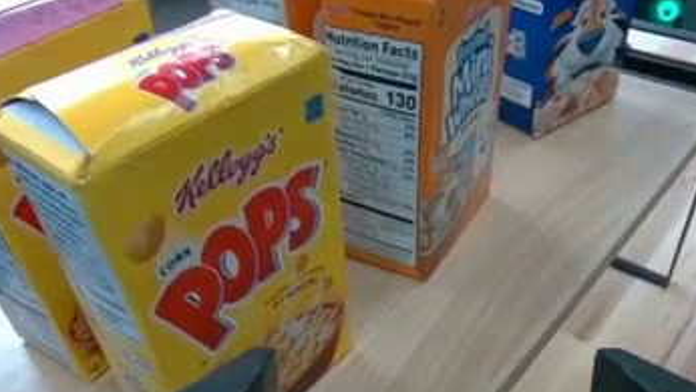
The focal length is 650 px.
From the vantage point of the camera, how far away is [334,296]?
22.0 centimetres

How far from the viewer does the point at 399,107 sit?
0.738ft

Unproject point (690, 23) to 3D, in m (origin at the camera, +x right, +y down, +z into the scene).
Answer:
(0.860, -0.432, 1.632)

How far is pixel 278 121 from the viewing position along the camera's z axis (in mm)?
170

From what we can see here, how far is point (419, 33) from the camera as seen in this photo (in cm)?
20.7

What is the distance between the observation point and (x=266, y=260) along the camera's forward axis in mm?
186

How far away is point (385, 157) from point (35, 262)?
0.399 ft

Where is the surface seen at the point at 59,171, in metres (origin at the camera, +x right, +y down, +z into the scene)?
(-0.059, -0.005, 0.138)

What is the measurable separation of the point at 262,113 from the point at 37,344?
153 millimetres

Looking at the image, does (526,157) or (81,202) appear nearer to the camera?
(81,202)

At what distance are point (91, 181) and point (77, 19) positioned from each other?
0.086m

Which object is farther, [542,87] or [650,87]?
[650,87]

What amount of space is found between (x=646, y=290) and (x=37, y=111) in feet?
1.395

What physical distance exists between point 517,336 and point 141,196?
6.11 inches

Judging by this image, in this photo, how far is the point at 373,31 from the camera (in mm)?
215

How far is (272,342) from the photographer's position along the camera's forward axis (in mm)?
202

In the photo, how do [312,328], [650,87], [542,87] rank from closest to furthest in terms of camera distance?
1. [312,328]
2. [542,87]
3. [650,87]

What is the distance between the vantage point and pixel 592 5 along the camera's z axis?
32.9 centimetres

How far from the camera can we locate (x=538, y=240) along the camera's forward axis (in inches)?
11.26

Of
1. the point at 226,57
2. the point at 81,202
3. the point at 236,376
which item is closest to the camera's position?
the point at 236,376

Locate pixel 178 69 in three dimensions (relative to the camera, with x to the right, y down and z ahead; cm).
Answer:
(-3.9, -2.9, 15.5)

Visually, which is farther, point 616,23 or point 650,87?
point 650,87

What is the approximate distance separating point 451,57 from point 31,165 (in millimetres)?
135
